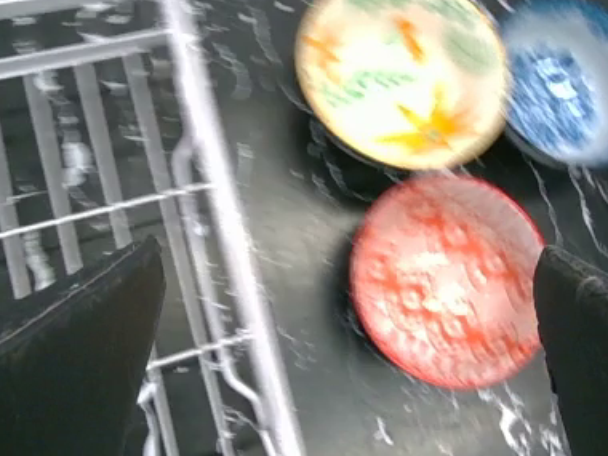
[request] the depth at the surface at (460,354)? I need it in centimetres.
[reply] 36.8 cm, roughly.
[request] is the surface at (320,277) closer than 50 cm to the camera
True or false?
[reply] true
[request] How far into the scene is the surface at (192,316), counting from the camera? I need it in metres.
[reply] About 0.379 m from the camera.
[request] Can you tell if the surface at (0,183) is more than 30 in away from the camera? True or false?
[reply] false
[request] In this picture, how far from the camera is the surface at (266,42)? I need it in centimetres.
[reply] The camera is 41.4 cm from the surface at (266,42).
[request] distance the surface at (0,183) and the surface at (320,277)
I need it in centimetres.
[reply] My estimate is 19.6 cm.
